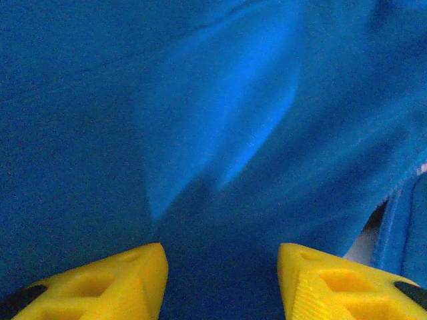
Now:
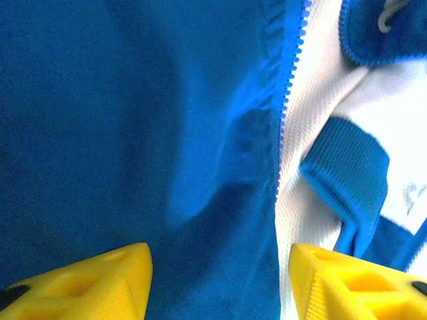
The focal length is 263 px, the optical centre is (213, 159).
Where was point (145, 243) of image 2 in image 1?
on the gripper
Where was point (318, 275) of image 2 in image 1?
on the gripper
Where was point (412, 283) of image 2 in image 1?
on the gripper
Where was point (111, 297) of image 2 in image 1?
on the gripper
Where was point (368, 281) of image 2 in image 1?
on the gripper
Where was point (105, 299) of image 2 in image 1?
on the gripper
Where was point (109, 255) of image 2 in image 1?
on the gripper
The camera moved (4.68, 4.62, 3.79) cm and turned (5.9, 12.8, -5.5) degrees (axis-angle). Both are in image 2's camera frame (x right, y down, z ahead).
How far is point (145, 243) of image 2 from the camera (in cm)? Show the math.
Same point in image 1: it moves with the camera, so can't triangulate
Depth by eye ≈ 9.3 cm
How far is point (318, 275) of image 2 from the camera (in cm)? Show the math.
Same point in image 1: it moves with the camera, so can't triangulate
Depth by eye ≈ 6.9 cm
